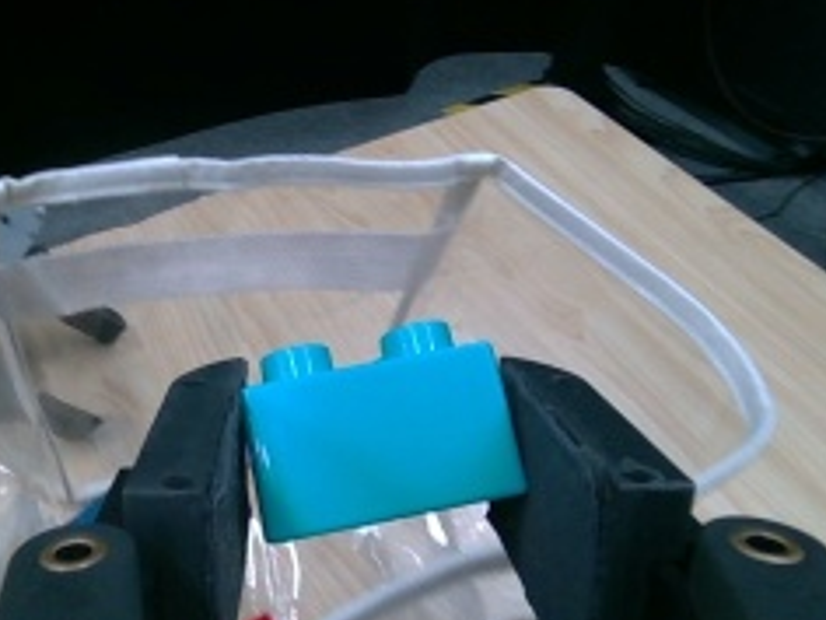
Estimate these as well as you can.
### How far does the camera sit from the glossy turquoise studded brick?
(1) 9.1 centimeters (2) 4.3 centimeters
(1) 9.1 centimeters

### How long do you think the glossy turquoise studded brick is?
(1) 3.1 centimeters (2) 4.6 centimeters (3) 7.0 centimeters (4) 10.5 centimeters
(1) 3.1 centimeters

### open gripper how much for the glossy turquoise studded brick?
(1) 4.6 centimeters (2) 2.9 centimeters (3) 1.9 centimeters
(3) 1.9 centimeters

